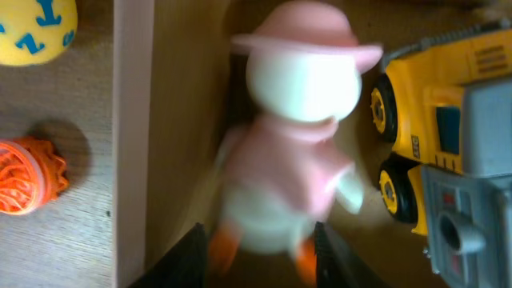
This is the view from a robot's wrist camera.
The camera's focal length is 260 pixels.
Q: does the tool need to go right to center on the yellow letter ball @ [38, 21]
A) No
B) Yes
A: A) No
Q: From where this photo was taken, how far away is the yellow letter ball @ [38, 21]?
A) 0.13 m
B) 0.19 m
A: A) 0.13 m
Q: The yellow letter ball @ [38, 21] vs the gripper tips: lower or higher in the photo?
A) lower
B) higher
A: B) higher
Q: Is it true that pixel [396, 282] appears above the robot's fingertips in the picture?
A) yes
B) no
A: B) no
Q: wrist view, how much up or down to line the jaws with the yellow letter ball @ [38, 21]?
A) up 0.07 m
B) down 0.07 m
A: A) up 0.07 m
